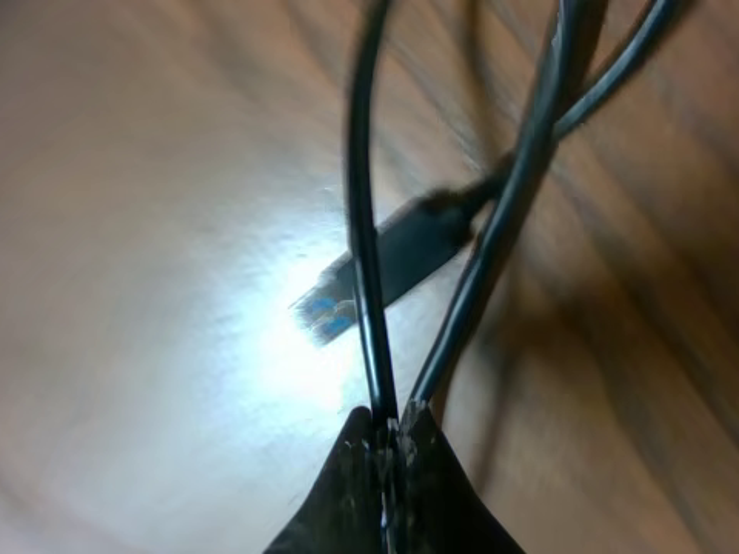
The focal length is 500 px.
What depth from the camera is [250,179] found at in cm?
11.7

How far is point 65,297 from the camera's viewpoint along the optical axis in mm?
148

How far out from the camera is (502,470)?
112mm

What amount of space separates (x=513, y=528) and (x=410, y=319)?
55 millimetres

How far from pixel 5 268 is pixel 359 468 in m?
0.141

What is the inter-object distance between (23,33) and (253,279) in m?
0.089

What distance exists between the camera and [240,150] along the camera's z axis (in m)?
0.116

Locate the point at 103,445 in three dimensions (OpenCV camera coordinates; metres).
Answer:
(-0.083, 0.053, 0.157)

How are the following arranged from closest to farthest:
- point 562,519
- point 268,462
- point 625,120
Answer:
point 625,120
point 562,519
point 268,462

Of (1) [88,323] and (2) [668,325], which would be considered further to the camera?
(1) [88,323]

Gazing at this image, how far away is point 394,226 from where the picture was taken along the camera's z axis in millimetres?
105

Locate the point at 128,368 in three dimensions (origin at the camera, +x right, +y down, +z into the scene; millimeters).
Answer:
(-69, 26, 145)

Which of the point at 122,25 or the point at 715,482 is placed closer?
the point at 715,482

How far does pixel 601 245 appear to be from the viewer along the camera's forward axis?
0.308ft

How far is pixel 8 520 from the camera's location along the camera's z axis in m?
0.186

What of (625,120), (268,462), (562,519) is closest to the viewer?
(625,120)

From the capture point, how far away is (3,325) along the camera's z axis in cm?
16.1

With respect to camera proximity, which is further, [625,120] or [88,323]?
[88,323]

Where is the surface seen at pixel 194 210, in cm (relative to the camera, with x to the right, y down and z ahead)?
(-4.3, -1.7, 12.4)

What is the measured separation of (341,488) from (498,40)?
81 millimetres

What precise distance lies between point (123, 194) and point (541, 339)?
109 mm

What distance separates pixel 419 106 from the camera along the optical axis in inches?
3.92
